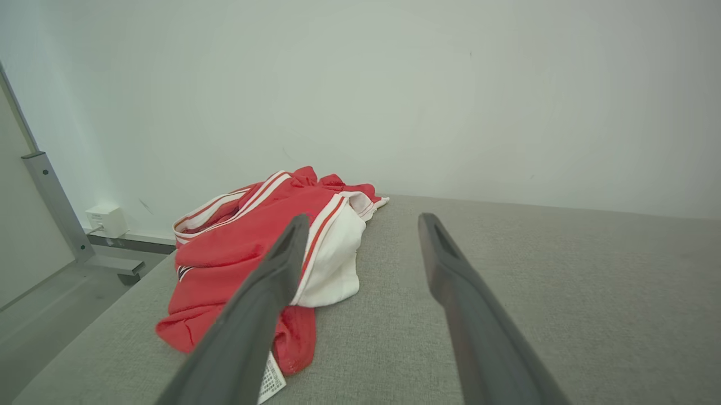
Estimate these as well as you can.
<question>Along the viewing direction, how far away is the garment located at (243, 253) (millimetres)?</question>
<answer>Around 232 mm.</answer>
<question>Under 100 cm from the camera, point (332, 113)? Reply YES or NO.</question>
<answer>YES.</answer>
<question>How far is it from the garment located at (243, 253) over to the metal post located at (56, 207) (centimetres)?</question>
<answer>Around 79.2 cm.</answer>
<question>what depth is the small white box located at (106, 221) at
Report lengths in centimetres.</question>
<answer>Around 78.1 cm.</answer>
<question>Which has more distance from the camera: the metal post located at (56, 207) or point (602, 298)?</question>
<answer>The metal post located at (56, 207).</answer>
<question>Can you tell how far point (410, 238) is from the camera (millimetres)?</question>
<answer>Around 355 mm.</answer>
